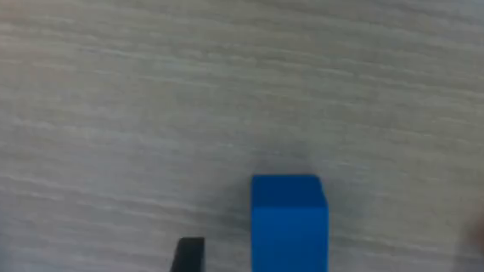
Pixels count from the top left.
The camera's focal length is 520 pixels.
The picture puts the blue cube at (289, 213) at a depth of 16.8cm.
